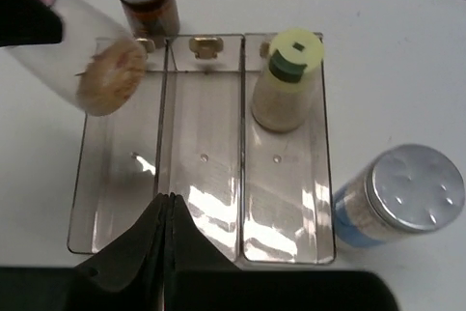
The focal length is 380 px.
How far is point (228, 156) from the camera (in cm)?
41.8
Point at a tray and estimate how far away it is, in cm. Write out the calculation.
Pixel: (186, 136)
Endpoints: (81, 150), (327, 150)
Span in the image = 327 - 81 = 246 px
True span ~ 27.4 cm
Depth = focal length * true span / span in the image = 380 * 27.4 / 246 = 42.3 cm
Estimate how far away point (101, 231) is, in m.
0.406
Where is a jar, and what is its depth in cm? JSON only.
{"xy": [407, 194], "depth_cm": 24.0}
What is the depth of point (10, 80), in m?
0.480
